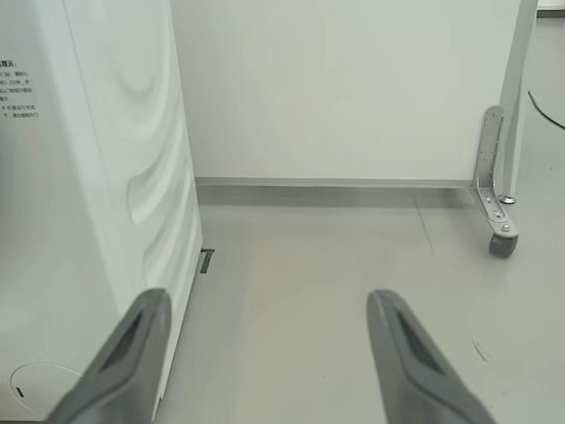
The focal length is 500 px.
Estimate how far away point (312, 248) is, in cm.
98.2
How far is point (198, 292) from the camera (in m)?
0.883
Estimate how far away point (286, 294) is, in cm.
86.7
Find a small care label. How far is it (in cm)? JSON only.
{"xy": [14, 88], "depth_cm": 38.8}
